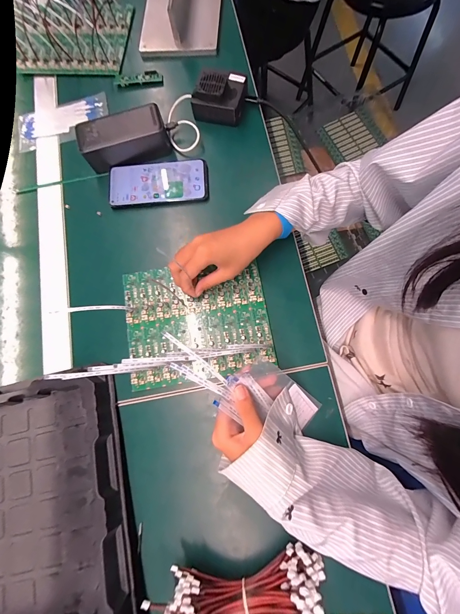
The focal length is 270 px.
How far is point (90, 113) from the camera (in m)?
0.462
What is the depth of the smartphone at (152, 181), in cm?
42.5
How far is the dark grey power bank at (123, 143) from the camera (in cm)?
42.2
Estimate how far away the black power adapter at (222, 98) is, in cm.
42.9
